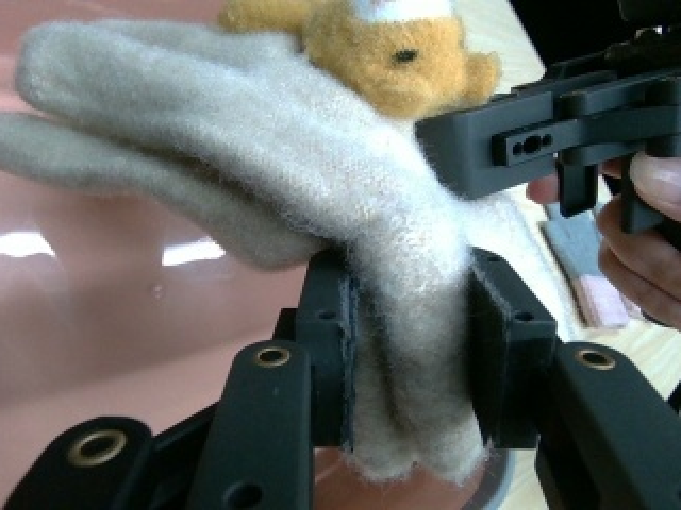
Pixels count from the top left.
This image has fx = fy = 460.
Measured point to point, the spot at pixel <175, 381> and the cream glove at pixel <264, 181> are 16 centimetres apart.
In this photo, of the cream glove at pixel <264, 181> and the pink box at pixel <41, 341>, the more distant one is the pink box.
Of the spot at pixel <339, 477> and the spot at pixel <475, 236>, the camera is farther from the spot at pixel <339, 477>.
Seen from the camera, the spot at pixel <484, 132> lies further off than the spot at pixel <111, 128> by about 3 centimetres.
The spot at pixel <556, 440> sits 7 centimetres from the camera.
The camera is separated from the spot at pixel <175, 381> by 21 centimetres.
The Euclidean distance from the spot at pixel <101, 181> to the pink box at pixel <41, 341> measures 13 centimetres.
